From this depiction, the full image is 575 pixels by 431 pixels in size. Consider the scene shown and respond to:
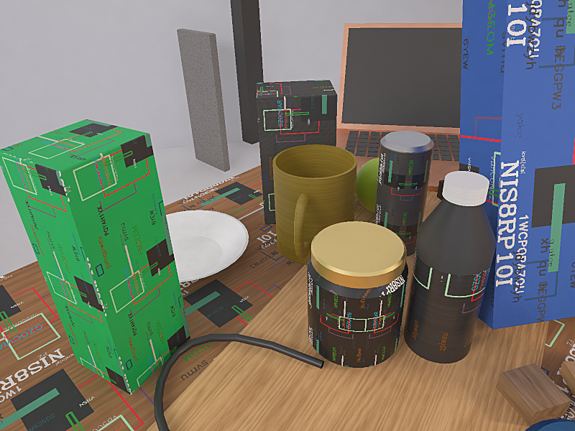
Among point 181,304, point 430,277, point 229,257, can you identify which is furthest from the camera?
point 229,257

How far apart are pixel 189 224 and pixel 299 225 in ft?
0.60

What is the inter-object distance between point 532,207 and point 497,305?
0.08 meters

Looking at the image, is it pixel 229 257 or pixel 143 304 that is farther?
pixel 229 257

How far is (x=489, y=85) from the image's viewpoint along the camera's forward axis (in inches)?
13.47

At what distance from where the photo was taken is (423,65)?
2.640ft

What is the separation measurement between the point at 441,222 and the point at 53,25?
257.0 cm

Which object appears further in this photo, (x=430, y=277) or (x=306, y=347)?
(x=306, y=347)

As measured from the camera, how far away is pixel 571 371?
0.35 metres

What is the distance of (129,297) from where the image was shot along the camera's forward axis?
0.33 metres

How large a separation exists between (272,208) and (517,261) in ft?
0.96

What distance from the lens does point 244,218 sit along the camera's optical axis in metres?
0.59

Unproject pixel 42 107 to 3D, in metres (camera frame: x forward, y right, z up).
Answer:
(2.499, -1.358, 0.600)

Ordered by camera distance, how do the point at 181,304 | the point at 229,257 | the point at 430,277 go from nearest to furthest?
the point at 430,277 < the point at 181,304 < the point at 229,257

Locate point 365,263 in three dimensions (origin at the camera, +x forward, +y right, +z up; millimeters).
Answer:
(335, 58, -36)

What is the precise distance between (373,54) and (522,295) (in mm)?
578

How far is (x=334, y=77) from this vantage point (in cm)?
270.2

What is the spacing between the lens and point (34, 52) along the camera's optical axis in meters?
2.35

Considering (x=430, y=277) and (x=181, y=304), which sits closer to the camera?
(x=430, y=277)

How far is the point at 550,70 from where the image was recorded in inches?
12.96

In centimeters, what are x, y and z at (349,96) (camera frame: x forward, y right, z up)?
(83.1, 11.5, 22.0)

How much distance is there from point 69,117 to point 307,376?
102.56 inches

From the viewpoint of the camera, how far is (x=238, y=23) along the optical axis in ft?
7.93
